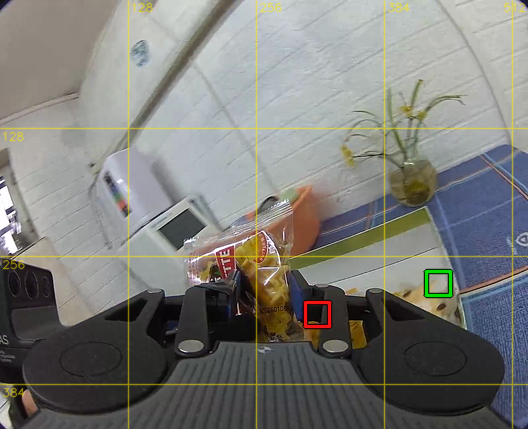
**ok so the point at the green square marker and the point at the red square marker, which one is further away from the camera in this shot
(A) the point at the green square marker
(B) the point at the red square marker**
A

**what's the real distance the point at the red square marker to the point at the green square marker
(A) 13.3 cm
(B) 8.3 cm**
A

